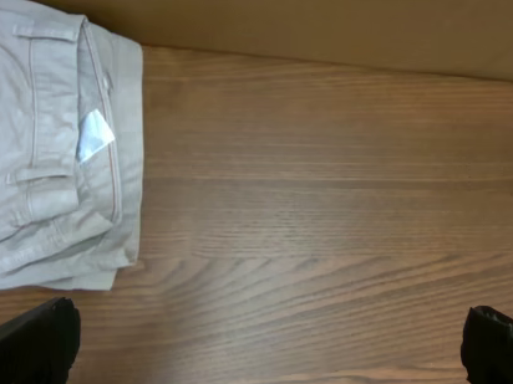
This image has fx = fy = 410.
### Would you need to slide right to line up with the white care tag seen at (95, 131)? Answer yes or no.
no

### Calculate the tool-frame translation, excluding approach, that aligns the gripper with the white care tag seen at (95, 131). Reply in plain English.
Go 17.5cm to the left and 6.0cm down.

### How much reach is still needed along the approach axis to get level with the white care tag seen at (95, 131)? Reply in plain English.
30.2cm or so.

